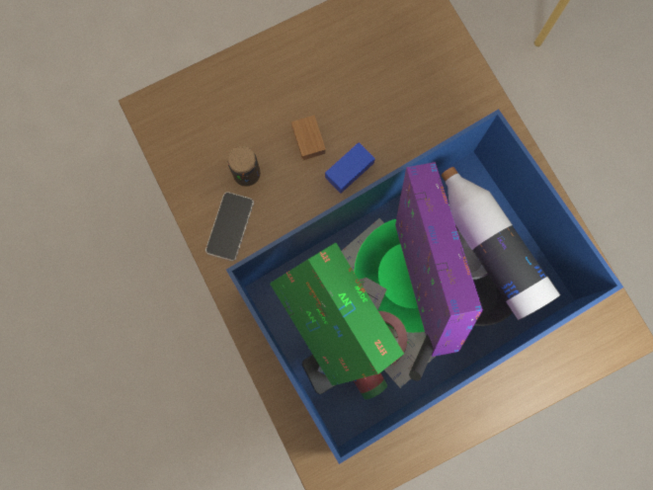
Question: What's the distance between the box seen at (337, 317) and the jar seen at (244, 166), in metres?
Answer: 0.44 m

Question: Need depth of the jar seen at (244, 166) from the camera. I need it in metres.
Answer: 1.43 m

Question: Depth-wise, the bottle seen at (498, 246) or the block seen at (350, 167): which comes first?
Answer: The bottle

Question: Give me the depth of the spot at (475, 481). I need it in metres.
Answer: 2.15 m

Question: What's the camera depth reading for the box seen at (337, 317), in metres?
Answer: 1.16 m

